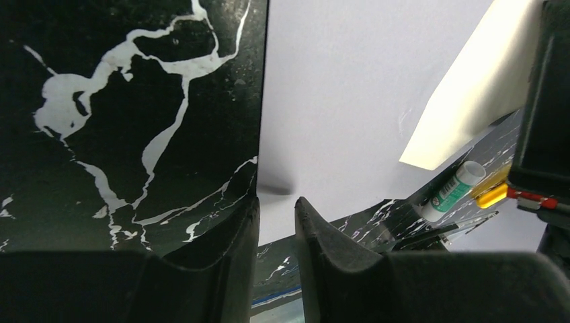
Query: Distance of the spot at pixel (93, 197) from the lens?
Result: About 101 mm
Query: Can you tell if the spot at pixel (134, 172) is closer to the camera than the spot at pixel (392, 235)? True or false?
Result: True
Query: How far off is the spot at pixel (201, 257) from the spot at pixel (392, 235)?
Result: About 351 mm
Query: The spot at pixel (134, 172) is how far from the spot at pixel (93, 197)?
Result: About 17 mm
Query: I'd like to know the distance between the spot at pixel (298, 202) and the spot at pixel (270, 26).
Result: About 77 mm
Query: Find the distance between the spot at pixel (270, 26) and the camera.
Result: About 81 mm
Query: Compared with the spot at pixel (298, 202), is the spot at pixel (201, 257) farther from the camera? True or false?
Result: False
